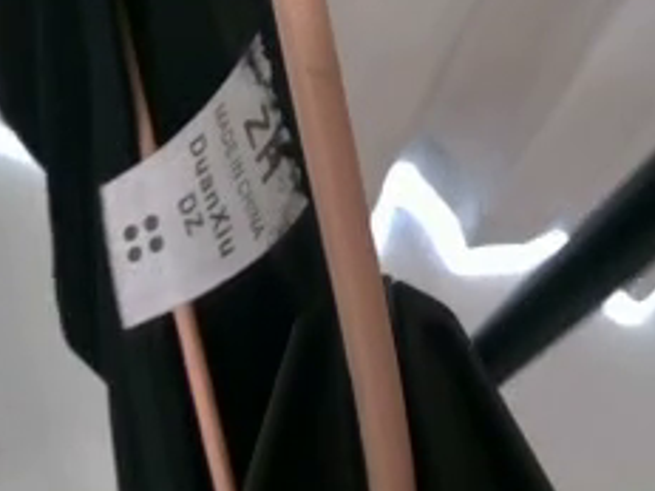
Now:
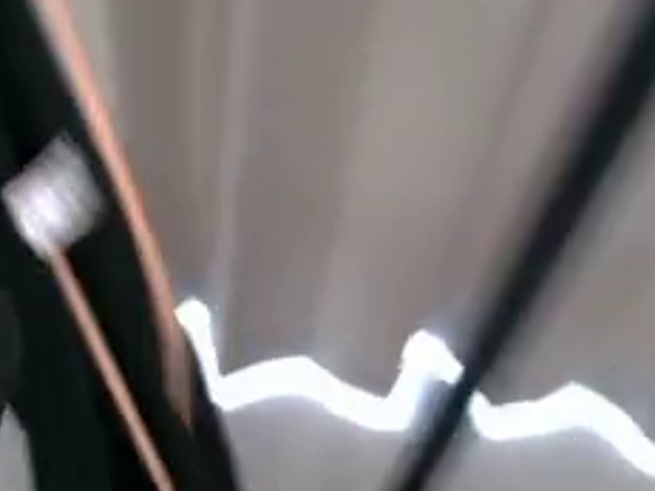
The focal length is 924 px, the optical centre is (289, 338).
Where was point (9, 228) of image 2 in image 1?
moved
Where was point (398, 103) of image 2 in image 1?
out of view
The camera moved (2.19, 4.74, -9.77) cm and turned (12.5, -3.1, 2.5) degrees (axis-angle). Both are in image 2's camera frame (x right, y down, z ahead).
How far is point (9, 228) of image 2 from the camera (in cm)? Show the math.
Same point in image 1: it moved, so can't triangulate
Estimated depth ≈ 28.4 cm
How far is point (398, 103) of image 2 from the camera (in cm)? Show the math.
Same point in image 1: out of view, so can't triangulate
Estimated depth ≈ 80.0 cm
